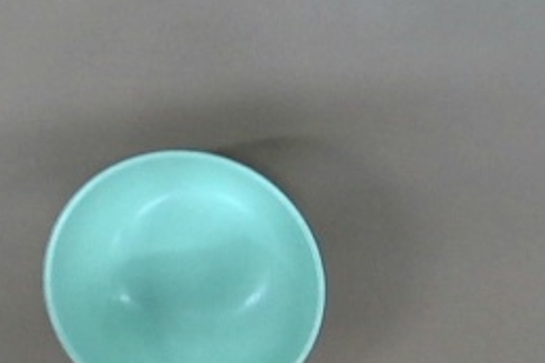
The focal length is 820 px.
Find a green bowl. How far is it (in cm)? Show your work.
Location: (182, 266)
Edges: (45, 284), (324, 284)
Size in the image = 324 - 45 = 279 px
Physical size ≈ 13.6 cm
Depth = focal length · physical size / size in the image = 820 · 13.6 / 279 = 40.0 cm
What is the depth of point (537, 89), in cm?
40.7
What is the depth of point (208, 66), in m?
0.421
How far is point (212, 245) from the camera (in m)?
0.439
